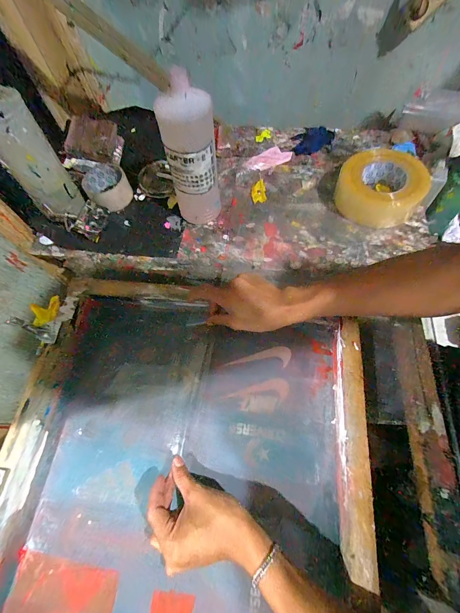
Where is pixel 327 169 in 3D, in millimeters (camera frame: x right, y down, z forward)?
(208, -294, 599)

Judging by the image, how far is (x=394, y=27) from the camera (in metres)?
0.734

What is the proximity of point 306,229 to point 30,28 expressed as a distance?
0.735m

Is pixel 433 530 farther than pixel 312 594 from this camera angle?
Yes

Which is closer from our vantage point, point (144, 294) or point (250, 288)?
point (250, 288)

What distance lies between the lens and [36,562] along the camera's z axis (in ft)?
1.077

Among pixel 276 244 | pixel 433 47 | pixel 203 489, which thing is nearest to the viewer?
pixel 203 489

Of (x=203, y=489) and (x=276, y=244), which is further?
(x=276, y=244)

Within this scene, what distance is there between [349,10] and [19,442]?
50.04 inches

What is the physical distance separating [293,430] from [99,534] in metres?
0.273

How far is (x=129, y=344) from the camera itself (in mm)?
441

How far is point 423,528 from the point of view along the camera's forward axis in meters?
0.353

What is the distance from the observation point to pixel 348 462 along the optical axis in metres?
0.334

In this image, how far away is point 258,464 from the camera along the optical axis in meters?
0.371

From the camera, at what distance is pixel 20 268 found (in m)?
0.526

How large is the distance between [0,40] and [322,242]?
31.59 inches

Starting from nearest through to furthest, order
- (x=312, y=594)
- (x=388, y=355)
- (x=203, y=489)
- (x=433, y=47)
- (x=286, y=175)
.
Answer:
(x=312, y=594), (x=203, y=489), (x=388, y=355), (x=286, y=175), (x=433, y=47)

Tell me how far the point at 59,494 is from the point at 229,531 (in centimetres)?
23.5

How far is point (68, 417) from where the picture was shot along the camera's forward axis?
40.6 cm

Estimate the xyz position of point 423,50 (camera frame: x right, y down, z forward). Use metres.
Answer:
(0.549, -0.727, 0.790)

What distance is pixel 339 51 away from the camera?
861 millimetres

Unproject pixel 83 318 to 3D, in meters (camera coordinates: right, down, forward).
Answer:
(-0.234, 0.019, 0.447)

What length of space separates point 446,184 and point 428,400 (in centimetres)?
58.1
